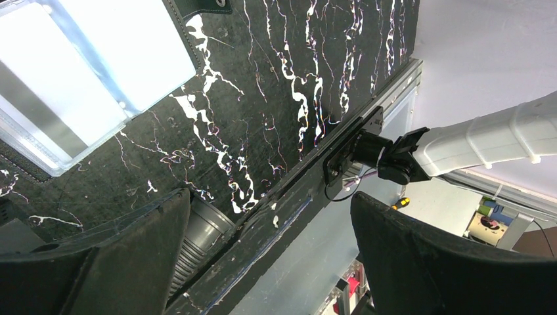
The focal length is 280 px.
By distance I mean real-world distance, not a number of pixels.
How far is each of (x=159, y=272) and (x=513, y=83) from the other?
724 mm

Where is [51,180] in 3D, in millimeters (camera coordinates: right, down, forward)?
(-162, 15, 205)

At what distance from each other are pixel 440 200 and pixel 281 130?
106.07 inches

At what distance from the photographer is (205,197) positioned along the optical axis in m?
0.326

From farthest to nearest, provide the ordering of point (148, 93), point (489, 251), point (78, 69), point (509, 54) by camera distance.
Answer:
1. point (509, 54)
2. point (148, 93)
3. point (78, 69)
4. point (489, 251)

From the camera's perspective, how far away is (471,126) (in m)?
0.366

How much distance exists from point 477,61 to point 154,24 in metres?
0.641

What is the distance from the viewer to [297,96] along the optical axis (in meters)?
0.381

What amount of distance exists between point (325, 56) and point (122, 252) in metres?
0.373

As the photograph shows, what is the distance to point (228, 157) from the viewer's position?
32.8 centimetres

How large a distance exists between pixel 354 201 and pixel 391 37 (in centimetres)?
48.7

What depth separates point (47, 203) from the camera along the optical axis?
0.209 meters

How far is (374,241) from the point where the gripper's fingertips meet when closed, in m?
0.057

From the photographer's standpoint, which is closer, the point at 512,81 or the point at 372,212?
the point at 372,212

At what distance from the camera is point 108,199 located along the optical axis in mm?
243

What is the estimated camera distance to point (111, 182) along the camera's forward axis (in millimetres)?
238

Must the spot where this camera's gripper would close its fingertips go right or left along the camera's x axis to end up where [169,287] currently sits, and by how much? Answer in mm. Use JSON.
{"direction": "left", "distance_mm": 43}

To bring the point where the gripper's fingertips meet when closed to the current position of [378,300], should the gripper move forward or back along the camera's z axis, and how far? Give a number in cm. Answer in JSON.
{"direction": "back", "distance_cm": 3.8}

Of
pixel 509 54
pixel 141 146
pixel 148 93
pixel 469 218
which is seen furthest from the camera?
pixel 469 218

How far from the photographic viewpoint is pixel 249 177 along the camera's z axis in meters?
0.368

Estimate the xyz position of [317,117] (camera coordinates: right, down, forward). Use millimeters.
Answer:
(68, -66, 436)

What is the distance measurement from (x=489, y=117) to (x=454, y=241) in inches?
14.01

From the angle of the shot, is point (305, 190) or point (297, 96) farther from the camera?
point (305, 190)

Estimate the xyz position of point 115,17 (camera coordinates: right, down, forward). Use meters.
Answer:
(-0.107, -0.097, 0.190)

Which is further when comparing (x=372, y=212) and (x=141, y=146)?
(x=141, y=146)

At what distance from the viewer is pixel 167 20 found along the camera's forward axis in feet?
0.705

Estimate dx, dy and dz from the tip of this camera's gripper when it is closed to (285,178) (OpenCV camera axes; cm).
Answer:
(2.1, 1.1, 28.3)
